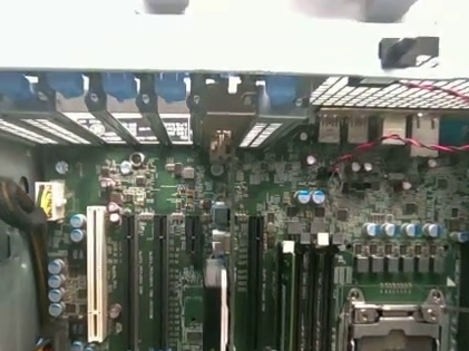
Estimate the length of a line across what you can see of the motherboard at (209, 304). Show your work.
Actual span ≈ 27.1 cm
Edges: (50, 310), (458, 296)
Span in pixels = √((458 − 50)² + (310 − 296)²) = 408 px
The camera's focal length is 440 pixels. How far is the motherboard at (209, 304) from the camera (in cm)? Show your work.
Depth = focal length × actual span / span in pixels = 440 × 27.1 / 408 = 29.2 cm
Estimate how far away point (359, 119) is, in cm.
26.9
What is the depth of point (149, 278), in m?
0.288
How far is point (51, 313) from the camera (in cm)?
28.0
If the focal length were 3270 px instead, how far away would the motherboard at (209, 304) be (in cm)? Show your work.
Depth = focal length × actual span / span in pixels = 3270 × 27.1 / 408 = 217.2 cm
